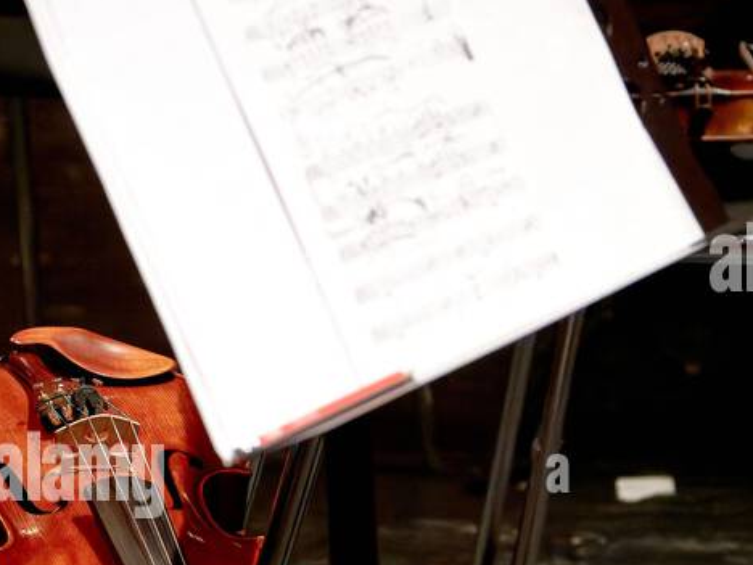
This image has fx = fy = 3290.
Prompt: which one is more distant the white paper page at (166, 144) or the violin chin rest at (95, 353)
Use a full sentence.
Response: When the white paper page at (166, 144) and the violin chin rest at (95, 353) are compared by camera distance, the farther is the violin chin rest.

